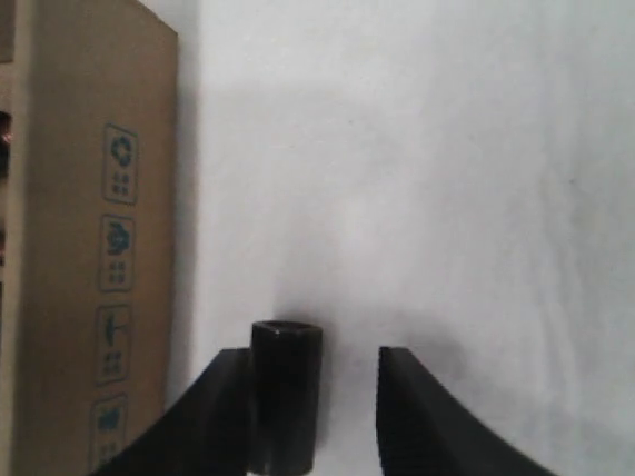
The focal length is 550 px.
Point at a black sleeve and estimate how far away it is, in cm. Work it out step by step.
Pixel: (285, 400)
Edges: (255, 399), (318, 400)
Size in pixels = √((318 − 255)² + (400 − 399)²) = 63 px
Actual size ≈ 1.5 cm
Depth = focal length × actual size / size in pixels = 550 × 1.5 / 63 = 13.1 cm
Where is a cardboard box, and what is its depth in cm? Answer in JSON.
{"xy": [62, 278], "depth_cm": 11.5}
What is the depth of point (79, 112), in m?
0.117
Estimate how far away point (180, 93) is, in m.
0.159
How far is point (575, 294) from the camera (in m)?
0.121
